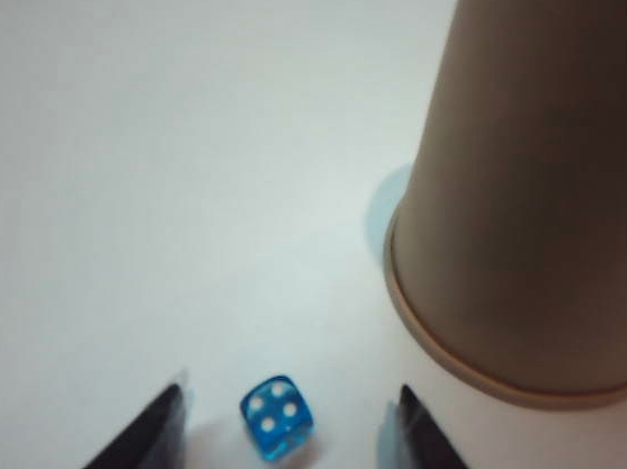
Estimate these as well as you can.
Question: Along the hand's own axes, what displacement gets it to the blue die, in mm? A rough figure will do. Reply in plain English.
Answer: That's 2mm left, 4mm down and 2mm forward.

